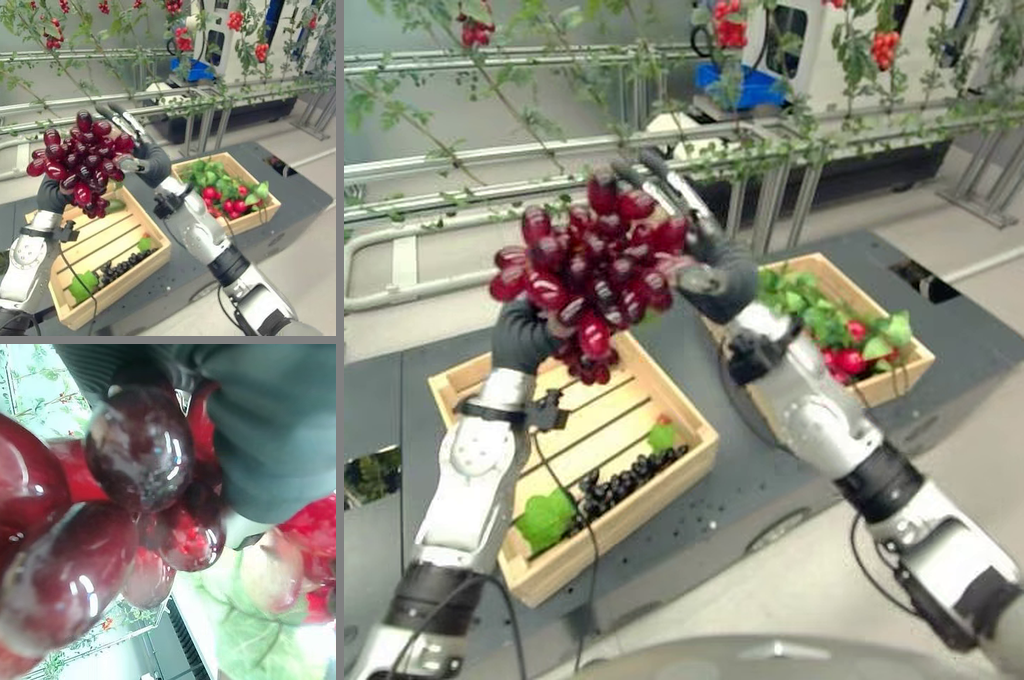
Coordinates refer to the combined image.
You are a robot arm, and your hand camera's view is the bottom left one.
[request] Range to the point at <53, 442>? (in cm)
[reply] About 7.7 cm.
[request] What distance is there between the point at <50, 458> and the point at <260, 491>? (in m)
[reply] About 0.060 m.
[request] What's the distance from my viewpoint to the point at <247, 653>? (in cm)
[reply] About 11.7 cm.
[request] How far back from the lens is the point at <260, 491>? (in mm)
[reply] About 57 mm.
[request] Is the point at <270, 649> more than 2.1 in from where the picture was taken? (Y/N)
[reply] Y.
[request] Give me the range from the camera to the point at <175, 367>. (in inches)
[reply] About 2.5 in.
